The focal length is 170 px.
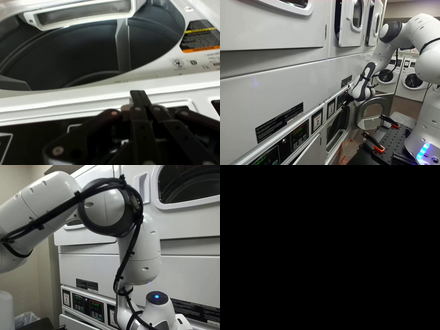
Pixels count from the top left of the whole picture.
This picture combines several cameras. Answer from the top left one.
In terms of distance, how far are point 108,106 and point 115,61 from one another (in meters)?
0.700

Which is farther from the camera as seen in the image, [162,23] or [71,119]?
[162,23]

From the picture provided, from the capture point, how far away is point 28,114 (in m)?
0.214

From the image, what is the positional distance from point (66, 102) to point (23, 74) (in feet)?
1.725

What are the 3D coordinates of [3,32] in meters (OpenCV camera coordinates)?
(-0.339, -0.159, 0.530)

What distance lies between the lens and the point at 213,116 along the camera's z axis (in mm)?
183

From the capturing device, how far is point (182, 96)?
205mm

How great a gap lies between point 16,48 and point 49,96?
0.492 metres

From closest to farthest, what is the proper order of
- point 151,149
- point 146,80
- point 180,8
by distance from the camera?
1. point 151,149
2. point 146,80
3. point 180,8

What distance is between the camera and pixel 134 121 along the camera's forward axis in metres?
0.105

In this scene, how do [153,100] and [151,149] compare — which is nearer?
[151,149]

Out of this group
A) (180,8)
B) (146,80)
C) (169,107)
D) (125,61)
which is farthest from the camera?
(125,61)

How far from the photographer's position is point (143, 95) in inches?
6.14

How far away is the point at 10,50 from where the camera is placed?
59.1cm

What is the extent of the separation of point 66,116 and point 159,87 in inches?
4.78

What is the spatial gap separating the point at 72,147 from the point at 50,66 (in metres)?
0.749

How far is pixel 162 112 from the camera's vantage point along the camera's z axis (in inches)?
4.87

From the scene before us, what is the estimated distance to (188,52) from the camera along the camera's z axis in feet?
0.964

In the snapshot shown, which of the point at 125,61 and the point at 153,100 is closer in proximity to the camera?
the point at 153,100

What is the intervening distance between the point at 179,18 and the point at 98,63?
1.707 feet

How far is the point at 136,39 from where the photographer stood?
794 millimetres

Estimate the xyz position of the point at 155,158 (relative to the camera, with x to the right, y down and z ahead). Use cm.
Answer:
(1.9, 3.3, 7.2)

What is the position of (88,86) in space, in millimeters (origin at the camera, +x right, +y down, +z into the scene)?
(-31, 6, 240)
